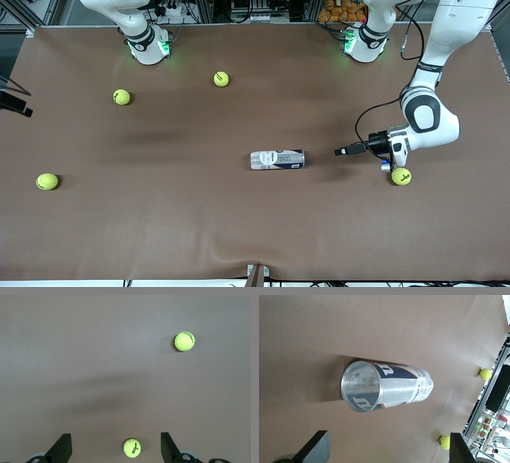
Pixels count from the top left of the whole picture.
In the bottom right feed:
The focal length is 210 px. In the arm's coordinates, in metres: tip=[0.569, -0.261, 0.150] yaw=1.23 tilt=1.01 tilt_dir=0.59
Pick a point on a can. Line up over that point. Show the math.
Can: pixel (385, 386)
Spot straight below the gripper: (288, 371)
Gap right in the picture ≈ 0.099 m
Gap up in the picture ≈ -0.059 m
Picture right, in the arm's axes = (cos(yaw), sin(yaw)) = (cos(1.23), sin(1.23)) = (0.334, 0.942)
Picture up, in the arm's axes = (-sin(yaw), cos(yaw)) = (-0.942, 0.334)
Move = gap right · picture right + gap up · picture up = 0.099 · (0.334, 0.942) + (-0.059) · (-0.942, 0.334) = (0.089, 0.074) m
Target = tip + move = (0.569, -0.261) + (0.089, 0.074) = (0.658, -0.187) m
Distance to move = √(0.089² + 0.074²) = 0.116 m
Lined up before the move (within 0.02 m)? 0.116 ≥ 0.02, so no
